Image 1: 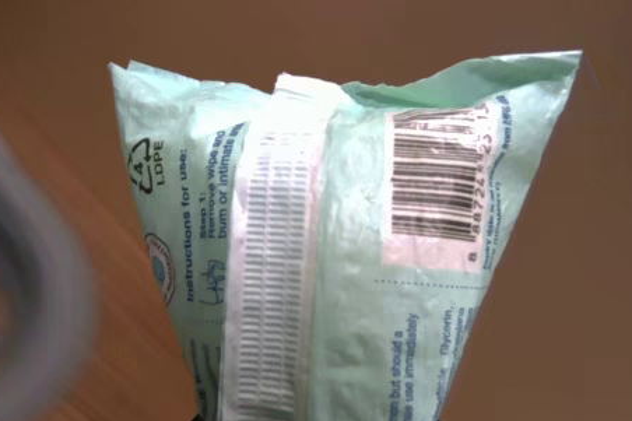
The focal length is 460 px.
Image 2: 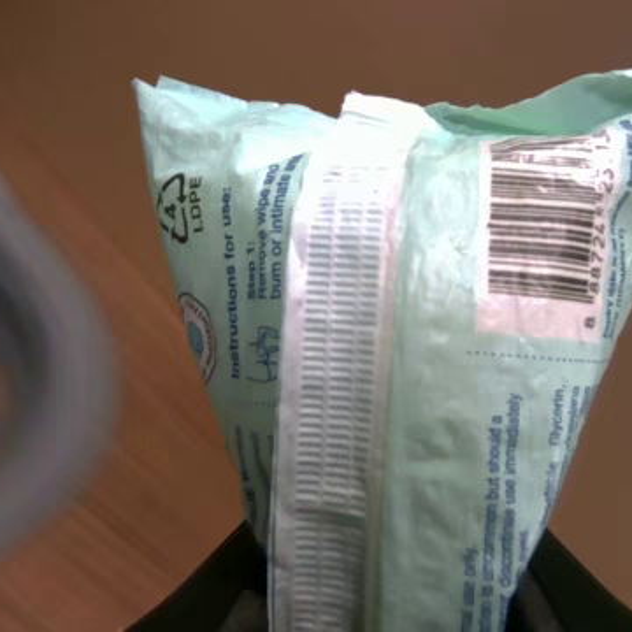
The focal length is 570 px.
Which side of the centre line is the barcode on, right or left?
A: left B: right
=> B
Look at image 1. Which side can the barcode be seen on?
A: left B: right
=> B
